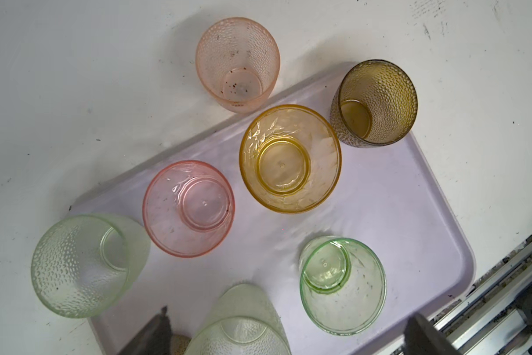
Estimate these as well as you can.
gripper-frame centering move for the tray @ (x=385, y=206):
Right by 11.6 cm and down by 10.8 cm.
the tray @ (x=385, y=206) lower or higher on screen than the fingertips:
Higher.
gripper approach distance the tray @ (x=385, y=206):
21.5 cm.
